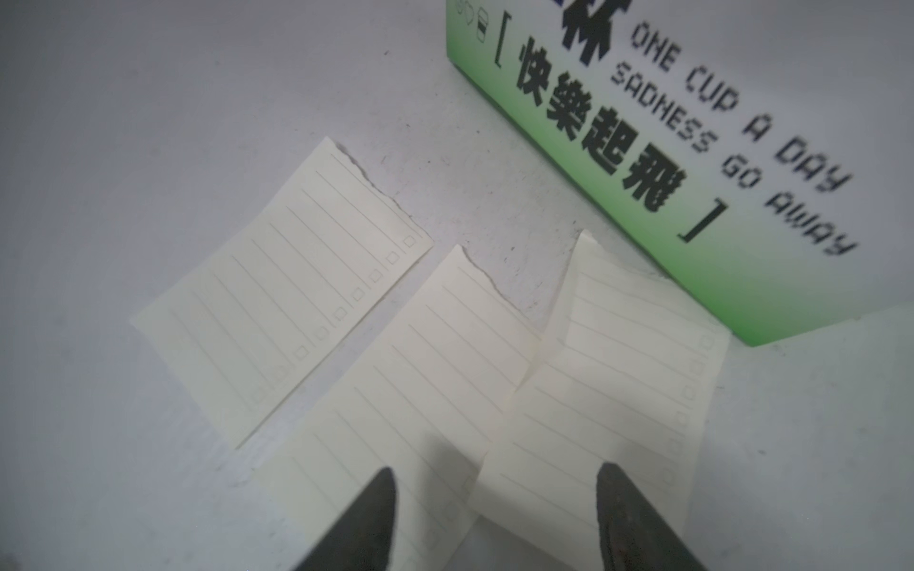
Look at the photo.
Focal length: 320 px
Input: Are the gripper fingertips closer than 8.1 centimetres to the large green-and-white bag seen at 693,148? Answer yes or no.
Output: No.
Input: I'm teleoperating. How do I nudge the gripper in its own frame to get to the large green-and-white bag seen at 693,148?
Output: Right by 6.4 centimetres, up by 8.2 centimetres and forward by 5.2 centimetres.
